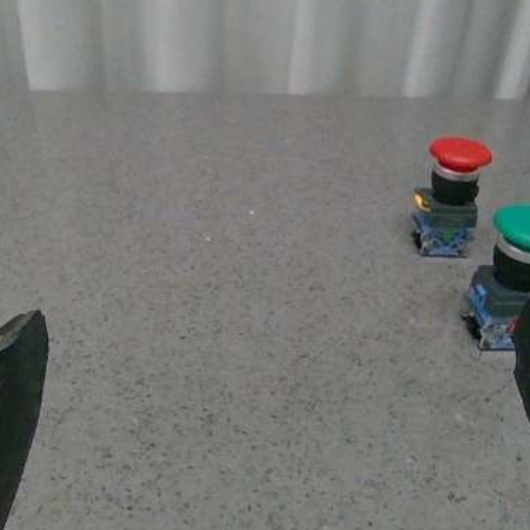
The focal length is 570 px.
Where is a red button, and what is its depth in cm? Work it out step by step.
Position in the image: (464, 155)
Endpoints: (434, 155), (491, 155)
Span in pixels = 491 - 434 = 57 px
Actual span ≈ 3.5 cm
Depth = focal length · actual span / span in pixels = 570 · 3.5 / 57 = 35.0 cm
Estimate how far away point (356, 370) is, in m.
0.294
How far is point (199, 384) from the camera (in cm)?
28.5
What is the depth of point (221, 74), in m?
0.695
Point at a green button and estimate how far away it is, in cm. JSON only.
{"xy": [529, 226], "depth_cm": 28.6}
